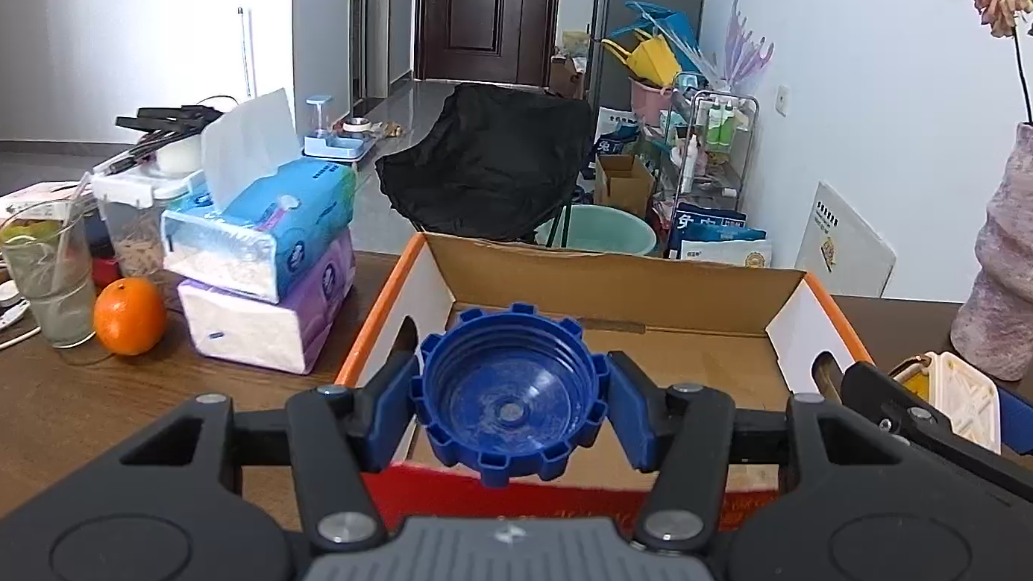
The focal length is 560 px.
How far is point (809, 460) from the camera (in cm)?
7.1
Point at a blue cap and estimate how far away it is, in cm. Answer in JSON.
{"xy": [509, 391], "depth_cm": 14.6}
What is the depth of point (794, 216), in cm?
145.4
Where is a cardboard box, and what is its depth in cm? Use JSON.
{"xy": [625, 183], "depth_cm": 208.2}
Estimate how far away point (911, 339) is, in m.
0.44
